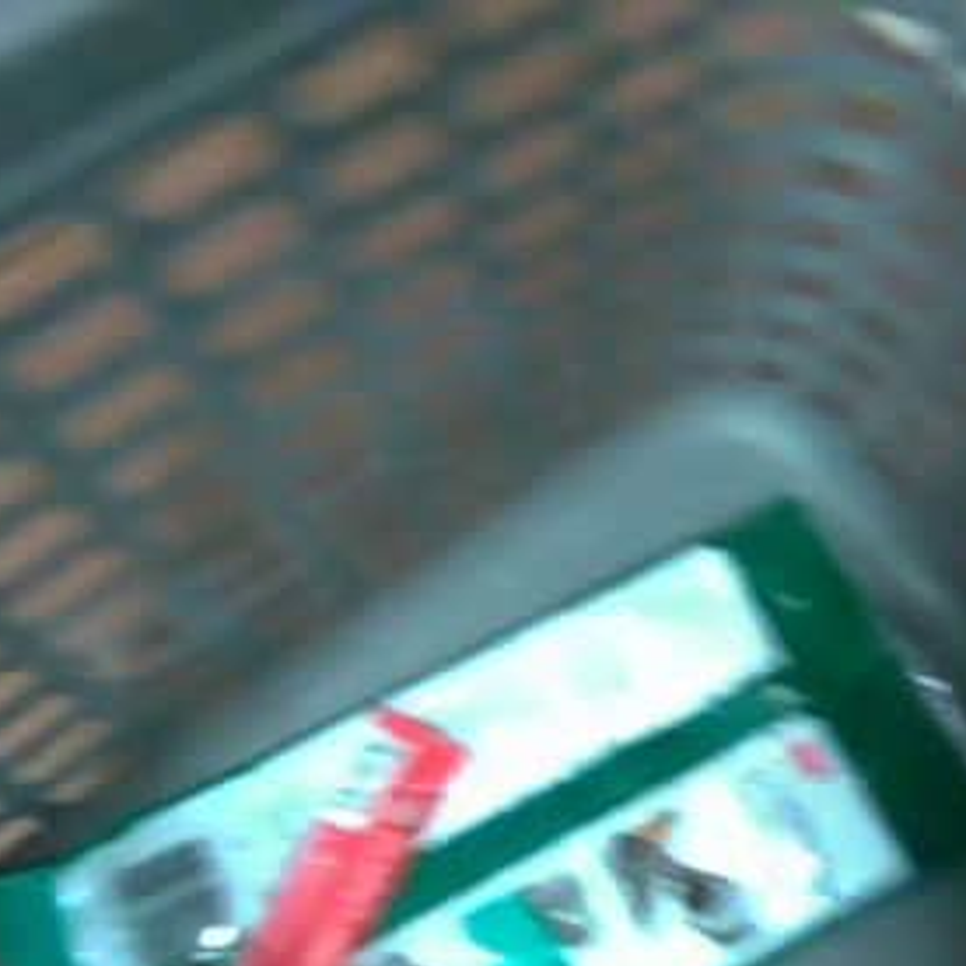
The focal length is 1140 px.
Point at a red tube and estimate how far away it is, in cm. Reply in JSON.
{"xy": [330, 873], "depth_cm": 35.8}
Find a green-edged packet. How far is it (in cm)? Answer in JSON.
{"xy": [652, 806], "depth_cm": 37.1}
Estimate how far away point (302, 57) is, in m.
0.211
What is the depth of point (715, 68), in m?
0.287
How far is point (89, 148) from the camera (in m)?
0.198
